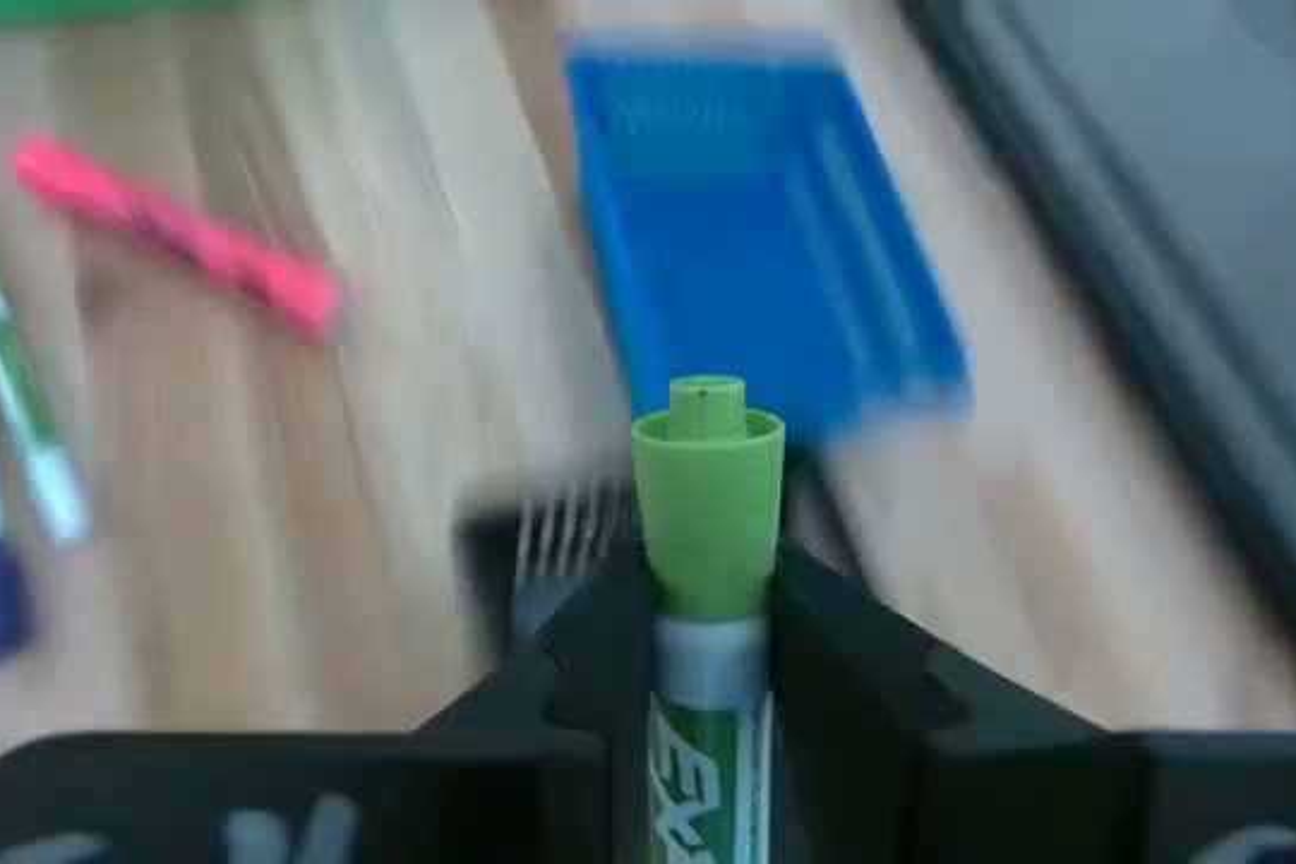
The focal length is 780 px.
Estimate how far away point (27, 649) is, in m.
0.216
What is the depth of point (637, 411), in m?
0.286
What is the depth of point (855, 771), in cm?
7.1
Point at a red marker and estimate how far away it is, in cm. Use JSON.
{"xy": [277, 279], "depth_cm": 26.2}
